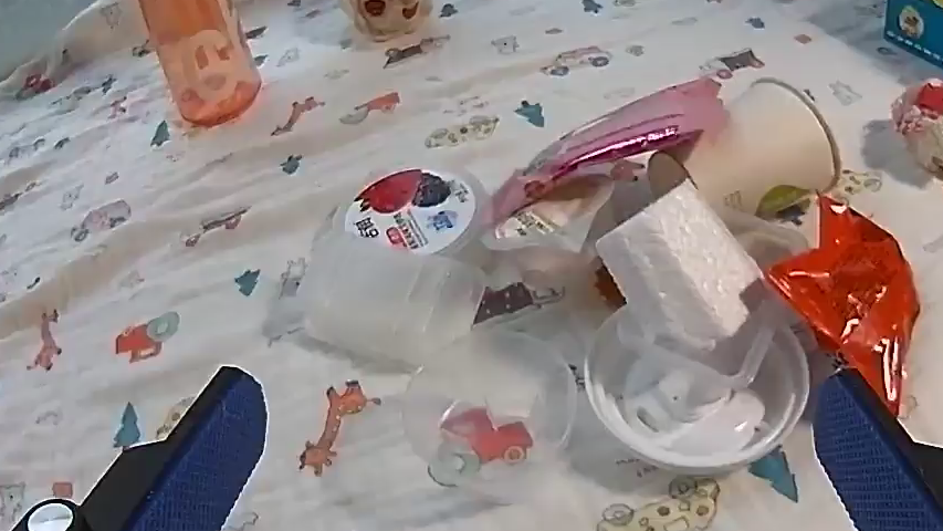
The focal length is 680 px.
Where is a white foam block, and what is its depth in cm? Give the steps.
Position in the image: (674, 271)
Endpoints: (635, 213), (733, 336)
Span in pixels = √((733 - 635)² + (336 - 213)²) = 157 px
True span ≈ 6.3 cm
Depth = focal length × true span / span in pixels = 680 × 6.3 / 157 = 27.3 cm
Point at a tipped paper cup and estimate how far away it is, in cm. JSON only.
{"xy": [779, 138], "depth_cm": 33.4}
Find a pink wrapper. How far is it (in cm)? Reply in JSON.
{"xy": [625, 133], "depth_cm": 32.6}
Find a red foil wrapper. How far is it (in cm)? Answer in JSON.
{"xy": [851, 293], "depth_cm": 26.6}
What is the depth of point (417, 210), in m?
0.373
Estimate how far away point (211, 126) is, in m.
0.495
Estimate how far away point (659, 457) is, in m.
0.249
